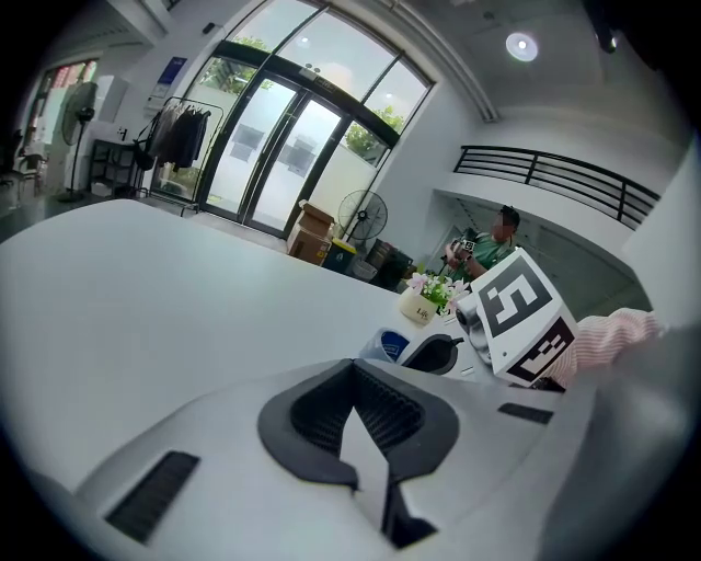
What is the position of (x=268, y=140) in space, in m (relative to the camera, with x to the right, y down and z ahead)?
(-1.214, -2.049, 1.865)

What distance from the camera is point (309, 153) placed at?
7.178 ft

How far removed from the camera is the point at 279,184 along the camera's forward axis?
2284 millimetres

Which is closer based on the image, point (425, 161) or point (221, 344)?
point (221, 344)

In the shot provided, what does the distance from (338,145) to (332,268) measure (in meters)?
2.035

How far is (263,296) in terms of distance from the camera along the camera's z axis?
0.837 ft

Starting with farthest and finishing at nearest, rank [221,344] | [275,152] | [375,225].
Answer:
[375,225], [275,152], [221,344]

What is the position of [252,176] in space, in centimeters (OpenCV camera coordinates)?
(-149.3, -155.4, 204.9)

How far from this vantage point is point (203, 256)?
0.238m

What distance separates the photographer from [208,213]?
200.5 centimetres

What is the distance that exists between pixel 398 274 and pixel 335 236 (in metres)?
1.326

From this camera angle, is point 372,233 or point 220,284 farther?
point 372,233

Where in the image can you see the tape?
[386, 345]

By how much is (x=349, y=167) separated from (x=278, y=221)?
152.4 cm

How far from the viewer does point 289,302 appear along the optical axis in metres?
0.280

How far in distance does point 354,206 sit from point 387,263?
1.210 m

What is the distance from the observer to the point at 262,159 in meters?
1.978

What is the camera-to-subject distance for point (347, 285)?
456mm
